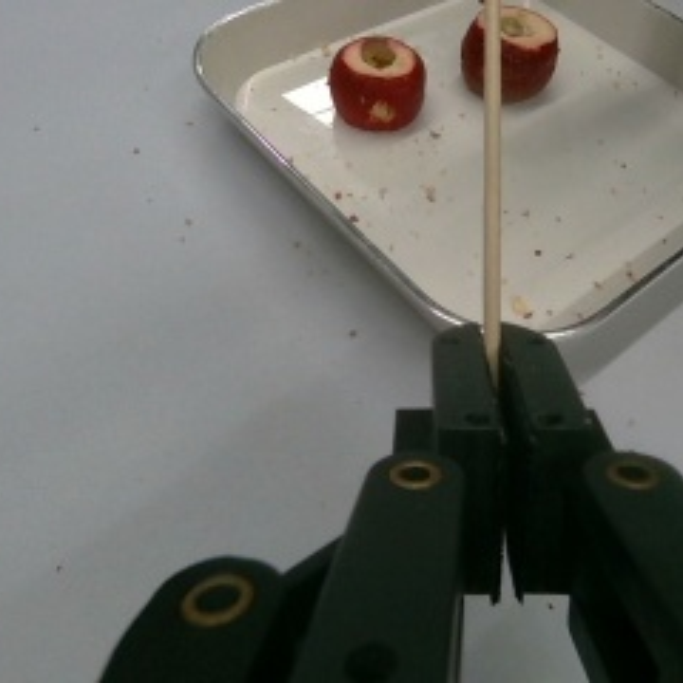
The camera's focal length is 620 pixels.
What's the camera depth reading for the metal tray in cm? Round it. 20 cm
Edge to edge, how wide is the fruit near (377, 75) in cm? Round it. 3 cm
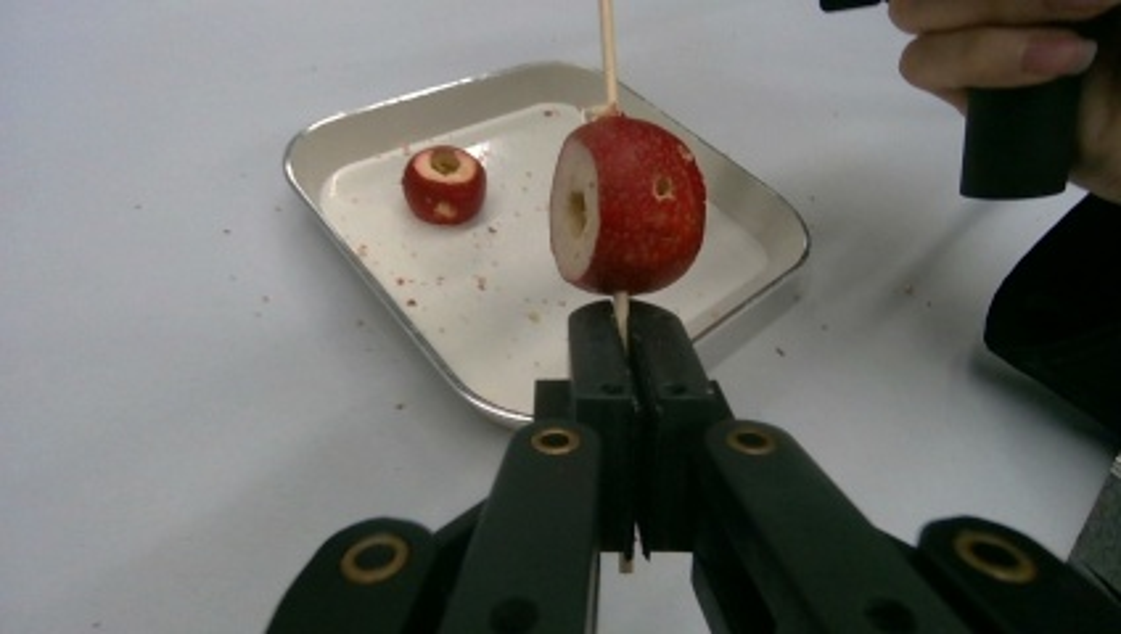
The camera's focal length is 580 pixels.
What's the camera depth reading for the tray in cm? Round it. 19 cm
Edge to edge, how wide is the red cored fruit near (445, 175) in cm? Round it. 3 cm
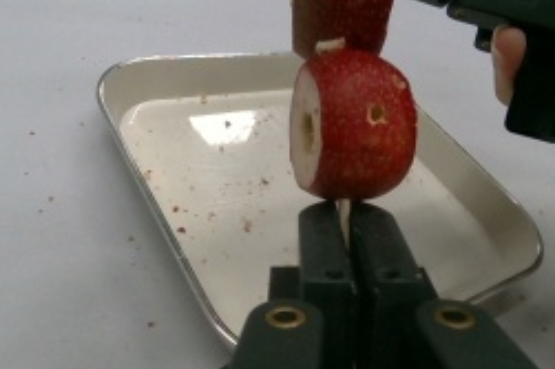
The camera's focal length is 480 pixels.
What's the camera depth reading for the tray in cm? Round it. 21 cm
